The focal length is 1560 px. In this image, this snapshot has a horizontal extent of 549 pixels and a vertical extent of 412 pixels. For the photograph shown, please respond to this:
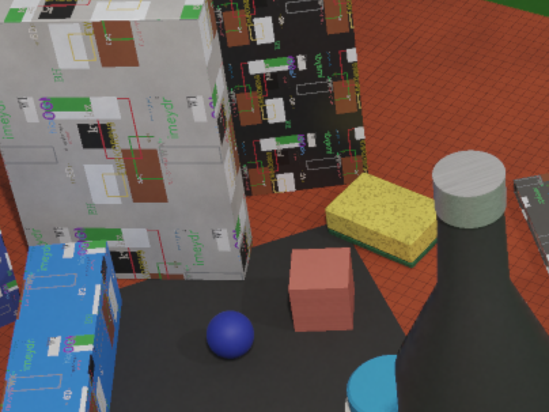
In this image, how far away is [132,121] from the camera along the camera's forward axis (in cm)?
126.6

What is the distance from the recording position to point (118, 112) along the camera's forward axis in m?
1.26

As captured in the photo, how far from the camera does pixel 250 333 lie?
1281mm

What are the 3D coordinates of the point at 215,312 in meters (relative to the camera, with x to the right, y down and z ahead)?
(-0.051, 0.092, 1.342)

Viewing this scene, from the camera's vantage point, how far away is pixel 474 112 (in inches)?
59.63

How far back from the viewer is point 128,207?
132.9cm

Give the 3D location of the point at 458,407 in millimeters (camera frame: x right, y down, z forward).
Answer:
(81, 89, 688)

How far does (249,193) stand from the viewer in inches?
57.26

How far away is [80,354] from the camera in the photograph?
1.22 meters

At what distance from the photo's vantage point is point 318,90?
1382mm

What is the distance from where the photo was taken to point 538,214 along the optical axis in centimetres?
136.9
